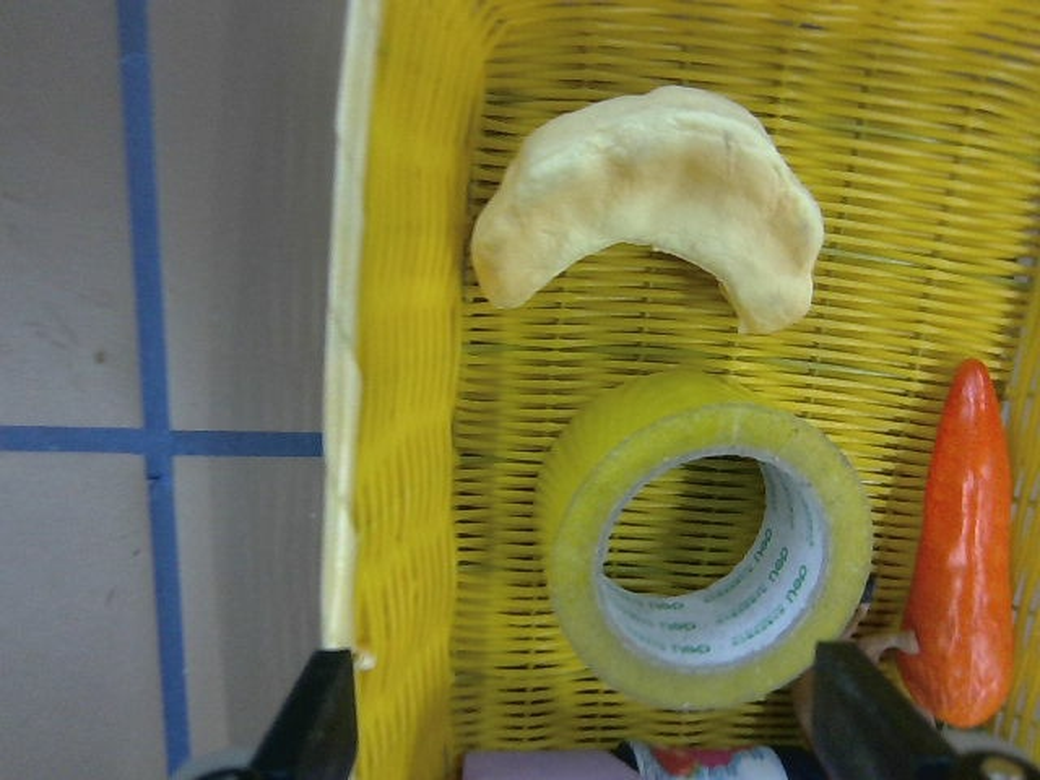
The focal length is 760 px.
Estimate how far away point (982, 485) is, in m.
0.29
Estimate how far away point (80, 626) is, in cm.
30.4
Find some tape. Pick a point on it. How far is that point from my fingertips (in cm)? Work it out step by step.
Where the fingertips would meet: at (578, 662), depth ≈ 16.0 cm
Tape: at (717, 645), depth ≈ 27.4 cm
Ahead = object depth - fingertip depth = 27.4 - 16.0 = 11.4 cm
Right of the fingertips ≈ 5.9 cm
Down from the fingertips ≈ 3.5 cm
Distance = √(ahead² + right² + down²) = √(11.4² + 5.9² + 3.5²) = 13.3 cm
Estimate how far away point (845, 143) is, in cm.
27.4
